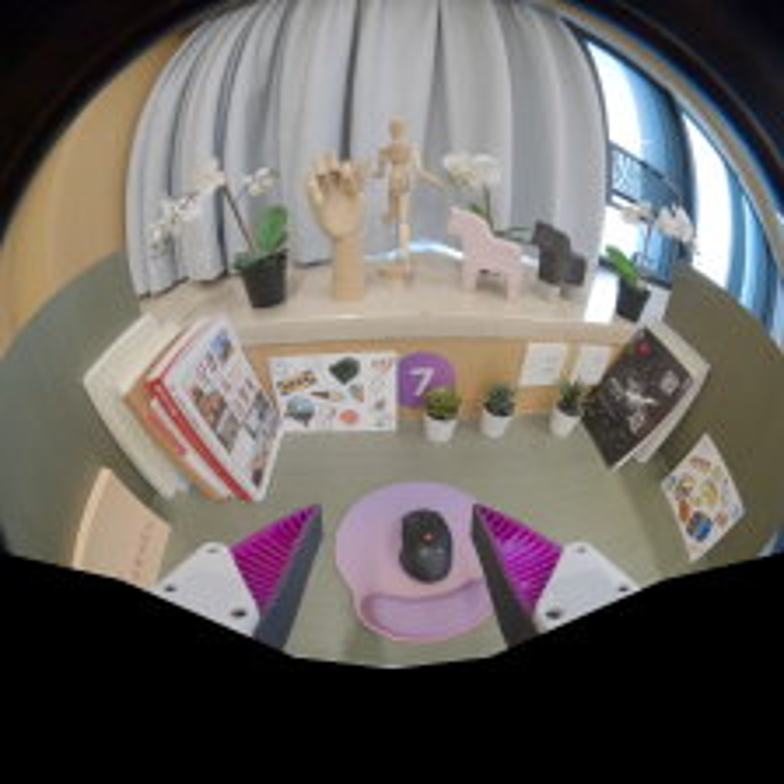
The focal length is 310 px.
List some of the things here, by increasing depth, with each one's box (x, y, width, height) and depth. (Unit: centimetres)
1. purple mouse pad: [336, 483, 158, 161]; 30.8 cm
2. black computer mouse: [399, 508, 53, 76]; 33.6 cm
3. book: [147, 315, 137, 185]; 36.1 cm
4. wooden hand model: [304, 150, 67, 151]; 37.8 cm
5. wooden mannequin figure: [374, 119, 70, 161]; 41.6 cm
6. book: [584, 329, 109, 140]; 43.1 cm
7. white orchid plant: [441, 150, 87, 92]; 43.8 cm
8. white orchid plant: [150, 158, 137, 112]; 44.5 cm
9. pink horse figurine: [448, 206, 74, 95]; 46.9 cm
10. small potted succulent: [424, 385, 38, 59]; 49.8 cm
11. small potted succulent: [480, 382, 34, 56]; 50.7 cm
12. purple round sign: [399, 354, 56, 56]; 51.4 cm
13. sticker sheet: [270, 354, 129, 76]; 51.6 cm
14. small potted succulent: [550, 378, 38, 60]; 51.9 cm

